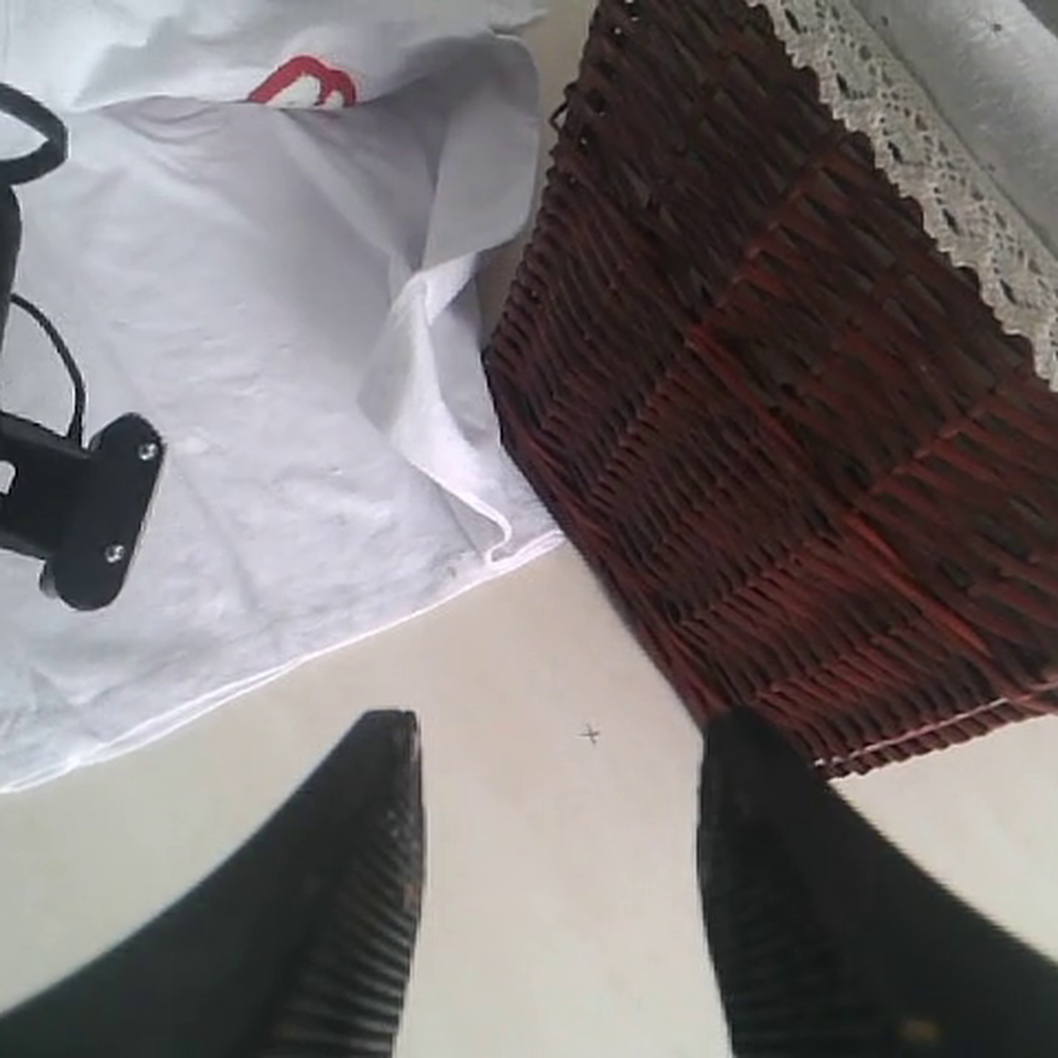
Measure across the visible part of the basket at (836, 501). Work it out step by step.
Actual size ≈ 27.7 cm
Edge pixels: (554, 154), (1027, 717)
Apparent size = √((1027 − 554)² + (717 − 154)²) = 735 px
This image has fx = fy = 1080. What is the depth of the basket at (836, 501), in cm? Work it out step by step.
Depth = focal length × actual size ÷ apparent size = 1080 × 27.7 ÷ 735 = 40.7 cm
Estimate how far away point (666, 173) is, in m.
0.382
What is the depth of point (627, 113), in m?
0.390
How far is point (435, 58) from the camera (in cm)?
65.6
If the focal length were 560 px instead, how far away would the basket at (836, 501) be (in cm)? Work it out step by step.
Depth = focal length × actual size ÷ apparent size = 560 × 27.7 ÷ 735 = 21.1 cm
